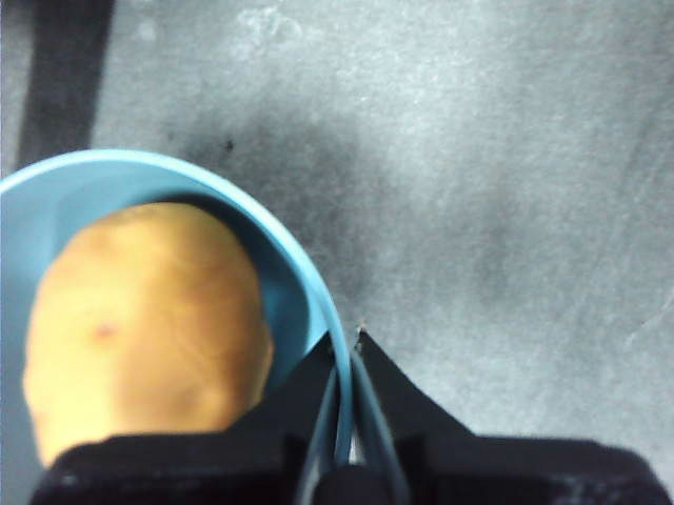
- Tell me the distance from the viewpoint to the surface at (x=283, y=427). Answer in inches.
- 3.2 in
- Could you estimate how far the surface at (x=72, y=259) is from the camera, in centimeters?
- 11.7 cm
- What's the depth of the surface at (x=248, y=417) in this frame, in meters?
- 0.085 m
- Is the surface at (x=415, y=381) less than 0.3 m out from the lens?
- yes
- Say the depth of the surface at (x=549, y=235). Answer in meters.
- 0.151 m
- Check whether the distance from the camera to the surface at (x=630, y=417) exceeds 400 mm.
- no
